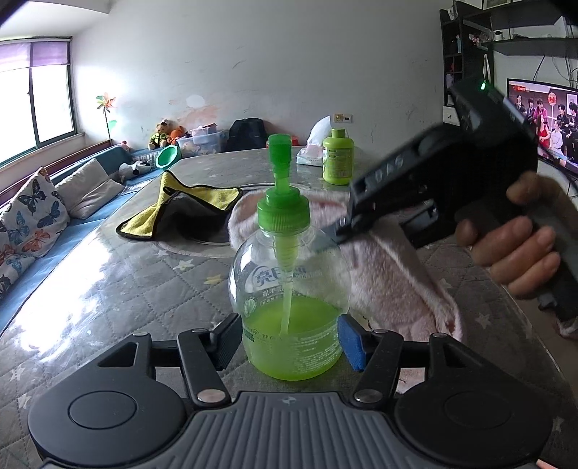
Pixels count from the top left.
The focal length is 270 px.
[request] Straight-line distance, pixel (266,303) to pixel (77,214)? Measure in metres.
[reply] around 2.03 m
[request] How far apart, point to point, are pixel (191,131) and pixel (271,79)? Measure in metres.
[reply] around 0.93 m
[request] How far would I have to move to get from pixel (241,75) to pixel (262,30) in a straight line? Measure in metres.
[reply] around 0.51 m
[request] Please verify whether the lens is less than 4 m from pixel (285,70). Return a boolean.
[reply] true
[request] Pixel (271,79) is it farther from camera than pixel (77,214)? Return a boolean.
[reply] true
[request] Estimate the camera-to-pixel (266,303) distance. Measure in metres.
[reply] around 0.15 m
